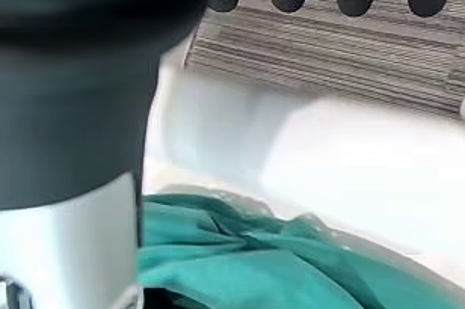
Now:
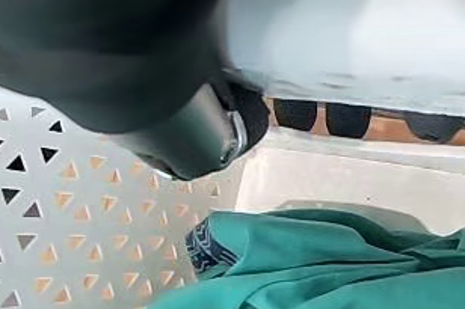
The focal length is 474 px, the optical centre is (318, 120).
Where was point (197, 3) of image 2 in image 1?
on the gripper
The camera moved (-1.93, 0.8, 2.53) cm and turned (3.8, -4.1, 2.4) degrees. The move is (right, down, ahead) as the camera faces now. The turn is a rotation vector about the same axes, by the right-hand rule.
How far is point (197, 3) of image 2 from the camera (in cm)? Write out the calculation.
Same point in image 1: it moves with the camera, so can't triangulate
Estimated depth: about 6.5 cm
